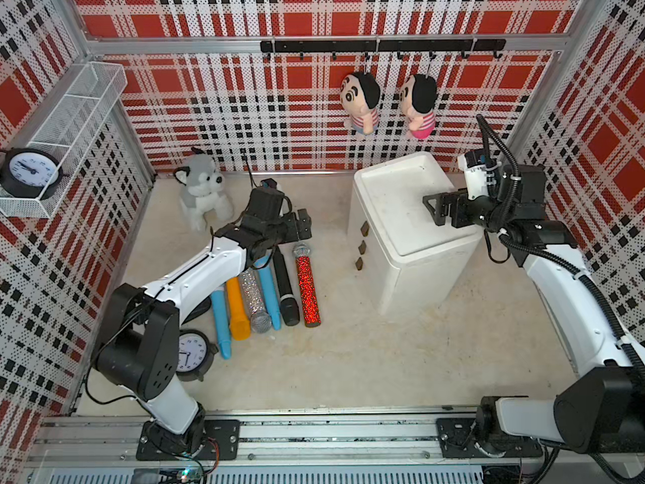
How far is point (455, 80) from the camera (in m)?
1.025
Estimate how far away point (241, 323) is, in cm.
87.7
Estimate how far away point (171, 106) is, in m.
1.075
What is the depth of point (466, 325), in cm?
90.7
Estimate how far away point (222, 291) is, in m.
0.945
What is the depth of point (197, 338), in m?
0.859
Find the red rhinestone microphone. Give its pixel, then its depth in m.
(308, 296), 0.925 m
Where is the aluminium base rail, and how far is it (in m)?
(419, 452), 0.741 m
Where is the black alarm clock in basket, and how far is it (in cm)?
(35, 174), 65.3 cm
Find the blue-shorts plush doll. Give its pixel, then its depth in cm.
(360, 93), 92.8 cm
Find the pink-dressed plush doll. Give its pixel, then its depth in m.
(418, 92), 0.955 m
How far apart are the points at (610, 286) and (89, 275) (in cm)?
124.7
